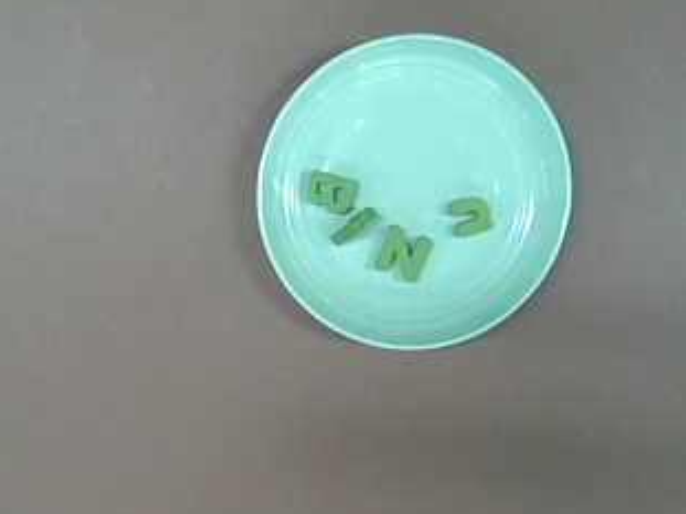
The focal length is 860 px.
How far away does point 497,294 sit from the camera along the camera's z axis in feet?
1.895

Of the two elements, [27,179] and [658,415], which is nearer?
[27,179]

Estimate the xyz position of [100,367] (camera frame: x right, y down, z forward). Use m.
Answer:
(-0.170, 0.077, 0.582)

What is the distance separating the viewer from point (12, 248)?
573 mm

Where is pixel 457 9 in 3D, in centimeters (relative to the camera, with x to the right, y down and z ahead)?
(7.2, -15.8, 58.0)

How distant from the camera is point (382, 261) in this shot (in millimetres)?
579

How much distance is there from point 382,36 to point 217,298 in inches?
8.05

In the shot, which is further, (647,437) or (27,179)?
(647,437)

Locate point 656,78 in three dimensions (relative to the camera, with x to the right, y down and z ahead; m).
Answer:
(0.201, -0.114, 0.591)

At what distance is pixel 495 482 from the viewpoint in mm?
604

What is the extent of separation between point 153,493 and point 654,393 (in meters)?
0.356

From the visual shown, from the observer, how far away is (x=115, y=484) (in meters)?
0.588

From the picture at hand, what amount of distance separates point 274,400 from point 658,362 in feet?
0.864

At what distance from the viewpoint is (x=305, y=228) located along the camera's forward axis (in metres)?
0.575

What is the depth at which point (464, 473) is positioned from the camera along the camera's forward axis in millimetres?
602

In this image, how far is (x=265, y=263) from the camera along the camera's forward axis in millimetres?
584

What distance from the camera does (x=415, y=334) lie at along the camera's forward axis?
57.4cm

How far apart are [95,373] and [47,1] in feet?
0.828

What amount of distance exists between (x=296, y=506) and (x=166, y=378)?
13.0cm

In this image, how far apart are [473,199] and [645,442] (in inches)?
8.23
